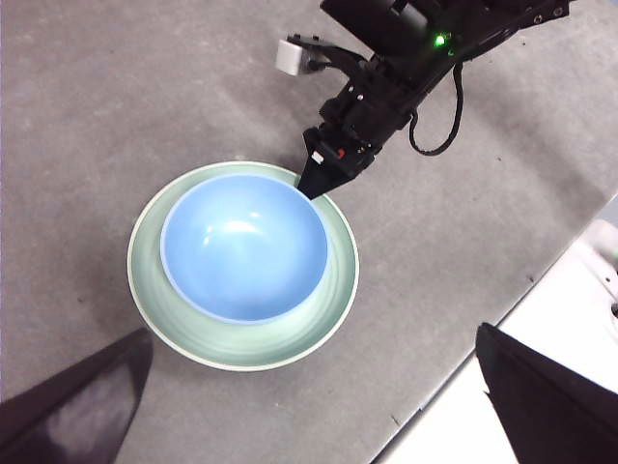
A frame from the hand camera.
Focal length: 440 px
Report the point-to-point distance between the spot at pixel [99, 114] and the spot at pixel [270, 386]. Give it in m. Round it.
around 0.33 m
Is the spot at pixel [270, 386] nearer the camera than the spot at pixel [417, 19], or is it the reverse?
the spot at pixel [417, 19]
How much is the distance from the spot at pixel [195, 76] to the spot at pixel [115, 203] in m? Round it.
around 0.19 m
Camera-to-spot at pixel [255, 211] range in m? Round it.
around 0.40 m
distance from the spot at pixel [433, 198] to the spot at pixel [255, 211] in m? Round it.
around 0.21 m
Estimate how far from the lens the spot at pixel [115, 203] is. Give it in m. Round it.
around 0.41 m
